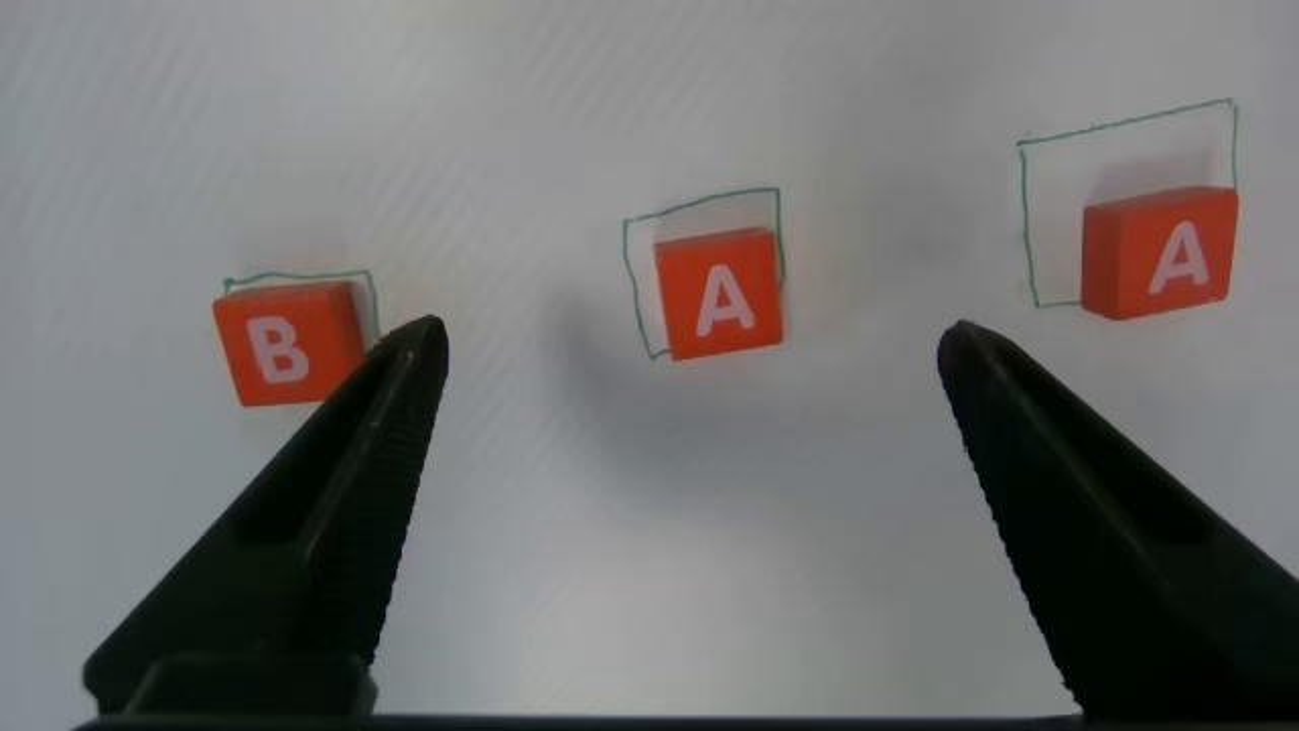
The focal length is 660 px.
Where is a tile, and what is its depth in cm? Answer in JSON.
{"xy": [723, 299], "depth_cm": 16.7}
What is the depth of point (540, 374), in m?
0.188
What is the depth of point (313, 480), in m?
0.087
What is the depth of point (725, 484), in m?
0.201
